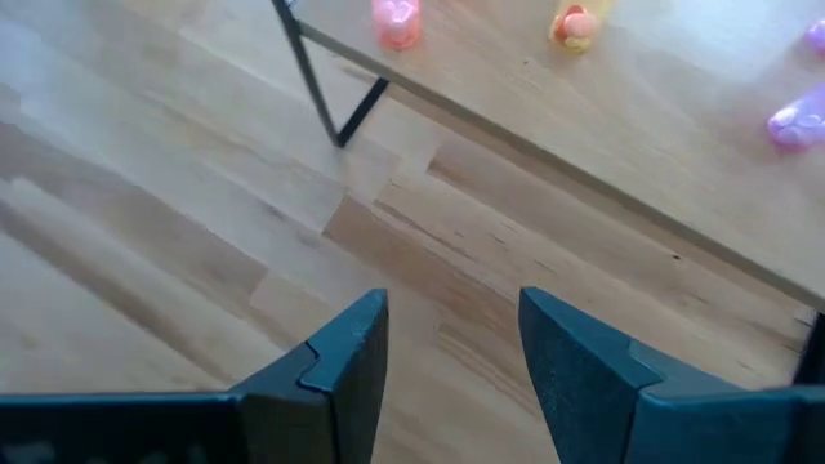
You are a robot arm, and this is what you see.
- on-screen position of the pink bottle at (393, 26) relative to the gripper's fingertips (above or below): Above
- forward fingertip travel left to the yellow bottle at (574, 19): 12.5 centimeters
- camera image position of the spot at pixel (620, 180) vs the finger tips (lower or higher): Higher
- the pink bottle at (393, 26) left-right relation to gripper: Left
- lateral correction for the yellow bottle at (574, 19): Right
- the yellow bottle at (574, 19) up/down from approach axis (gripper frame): Up by 8.1 centimeters
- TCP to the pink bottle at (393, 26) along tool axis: 12.6 centimeters
